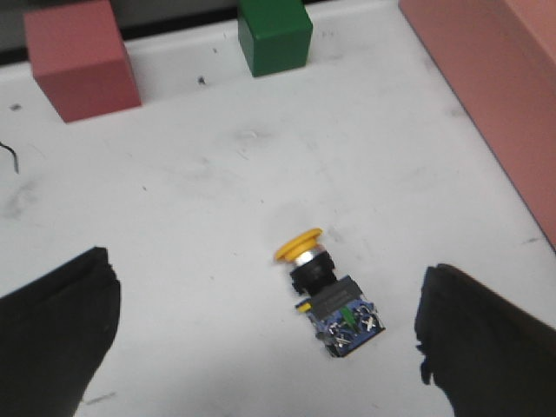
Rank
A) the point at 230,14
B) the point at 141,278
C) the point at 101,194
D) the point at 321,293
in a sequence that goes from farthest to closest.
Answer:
the point at 230,14, the point at 101,194, the point at 141,278, the point at 321,293

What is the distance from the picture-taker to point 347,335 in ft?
0.832

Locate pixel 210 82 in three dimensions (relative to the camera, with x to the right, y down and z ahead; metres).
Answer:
(-0.057, -0.090, 0.358)

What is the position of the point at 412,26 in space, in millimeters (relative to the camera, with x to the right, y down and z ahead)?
(123, -150, 396)

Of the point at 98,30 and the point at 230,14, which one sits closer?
the point at 98,30

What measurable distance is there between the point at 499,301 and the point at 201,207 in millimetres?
253

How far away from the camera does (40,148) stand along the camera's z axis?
321 mm

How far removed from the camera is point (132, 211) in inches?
12.04

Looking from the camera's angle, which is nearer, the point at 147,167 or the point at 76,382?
the point at 76,382

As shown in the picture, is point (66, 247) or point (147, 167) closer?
point (66, 247)

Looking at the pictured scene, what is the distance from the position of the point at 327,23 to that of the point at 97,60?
20.9 centimetres

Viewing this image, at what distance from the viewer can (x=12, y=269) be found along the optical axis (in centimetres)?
28.2

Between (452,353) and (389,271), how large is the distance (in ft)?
0.721

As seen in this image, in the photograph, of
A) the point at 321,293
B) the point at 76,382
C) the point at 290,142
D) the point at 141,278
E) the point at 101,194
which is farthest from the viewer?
the point at 290,142

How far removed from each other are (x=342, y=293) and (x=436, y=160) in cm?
14.4

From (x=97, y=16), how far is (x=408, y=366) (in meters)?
0.317

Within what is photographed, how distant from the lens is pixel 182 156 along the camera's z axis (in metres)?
0.327

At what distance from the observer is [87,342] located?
0.084 metres

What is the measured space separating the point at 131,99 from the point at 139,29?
0.272 ft

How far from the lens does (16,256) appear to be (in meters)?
0.286

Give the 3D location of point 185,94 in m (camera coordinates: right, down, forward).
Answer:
(-0.077, -0.078, 0.351)

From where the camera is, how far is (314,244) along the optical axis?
0.903ft

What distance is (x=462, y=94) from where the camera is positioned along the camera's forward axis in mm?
353
